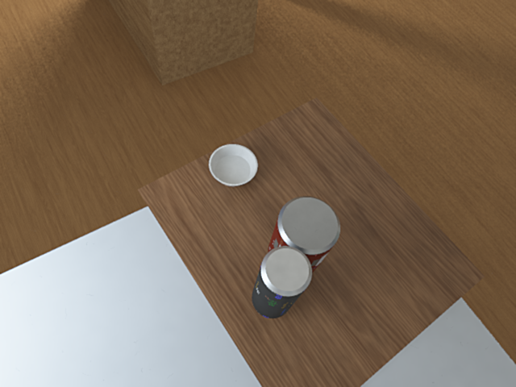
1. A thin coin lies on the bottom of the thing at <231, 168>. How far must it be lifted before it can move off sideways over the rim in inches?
Approximately 0.6 in
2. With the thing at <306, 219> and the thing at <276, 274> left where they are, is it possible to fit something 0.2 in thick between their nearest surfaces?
Yes
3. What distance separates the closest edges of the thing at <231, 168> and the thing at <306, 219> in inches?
Approximately 3.3 in
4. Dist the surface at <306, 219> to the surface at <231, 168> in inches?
Approximately 7.4 in
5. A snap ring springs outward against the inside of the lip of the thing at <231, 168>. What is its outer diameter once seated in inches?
Approximately 2.7 in
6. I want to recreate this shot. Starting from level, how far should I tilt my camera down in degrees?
Approximately 62 degrees
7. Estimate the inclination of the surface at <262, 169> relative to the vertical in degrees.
Approximately 90 degrees
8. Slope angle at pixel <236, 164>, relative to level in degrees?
Approximately 0 degrees
